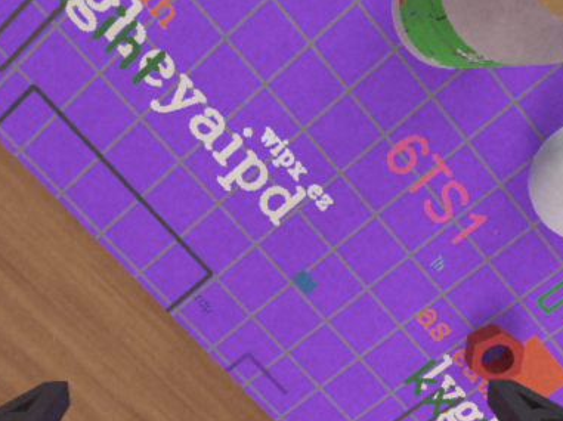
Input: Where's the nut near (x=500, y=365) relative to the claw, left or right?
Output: Right
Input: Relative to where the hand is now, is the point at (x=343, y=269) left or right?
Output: Right
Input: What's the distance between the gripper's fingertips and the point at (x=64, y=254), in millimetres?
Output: 142 millimetres
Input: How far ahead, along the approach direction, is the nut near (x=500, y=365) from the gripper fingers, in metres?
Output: 0.103 metres
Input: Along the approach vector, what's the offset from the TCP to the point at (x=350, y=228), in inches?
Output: 4.3 inches
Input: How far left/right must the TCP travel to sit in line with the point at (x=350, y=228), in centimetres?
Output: Right by 2.8 centimetres
